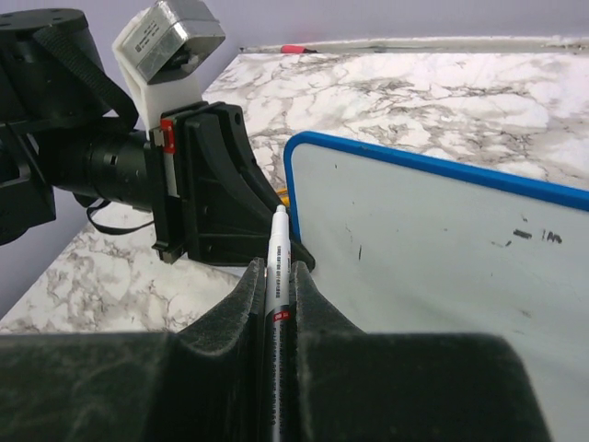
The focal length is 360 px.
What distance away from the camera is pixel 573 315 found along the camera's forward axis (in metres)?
0.149

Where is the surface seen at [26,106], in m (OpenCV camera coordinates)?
(-0.164, -0.071, 0.215)

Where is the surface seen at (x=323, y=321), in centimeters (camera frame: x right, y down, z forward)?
(0.6, 2.4, 8.7)

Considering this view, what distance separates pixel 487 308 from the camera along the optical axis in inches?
7.23

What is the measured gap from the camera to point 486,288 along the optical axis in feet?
0.582

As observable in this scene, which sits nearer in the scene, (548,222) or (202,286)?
(548,222)

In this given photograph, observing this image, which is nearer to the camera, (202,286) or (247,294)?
(247,294)

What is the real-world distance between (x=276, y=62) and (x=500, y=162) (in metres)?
0.476

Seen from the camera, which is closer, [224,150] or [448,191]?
[448,191]

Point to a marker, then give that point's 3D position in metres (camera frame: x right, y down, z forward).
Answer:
[279, 235], at (-0.008, 0.005, 0.162)

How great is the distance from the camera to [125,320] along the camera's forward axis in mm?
466

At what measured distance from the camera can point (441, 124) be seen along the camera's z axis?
44.2 centimetres

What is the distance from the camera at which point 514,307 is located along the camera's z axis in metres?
0.171

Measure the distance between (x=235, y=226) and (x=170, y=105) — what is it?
0.084m

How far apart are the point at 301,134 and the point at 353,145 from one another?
3.5 cm

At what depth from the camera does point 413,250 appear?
193 mm

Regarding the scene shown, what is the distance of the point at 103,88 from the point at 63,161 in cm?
6.3

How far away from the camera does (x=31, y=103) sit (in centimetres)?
21.4
